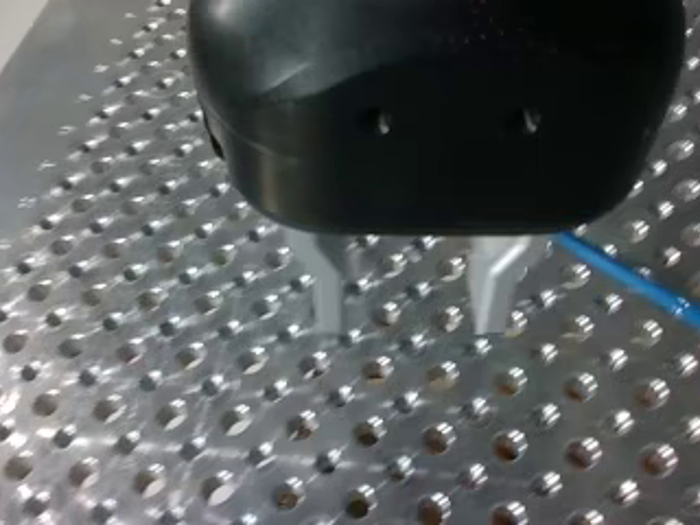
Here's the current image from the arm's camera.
Query: Quick check: how far is the surface at (149, 502) from the surface at (202, 453)?
Result: 0.019m
Query: In three-dimensional space, how far apart are the surface at (445, 276) and the surface at (663, 353)?
Result: 0.071m
Query: The surface at (663, 353) — depth?
Result: 0.198m
Query: How do the surface at (445, 276) and the surface at (383, 462) compare, which is closer to the camera?
Result: The surface at (383, 462)
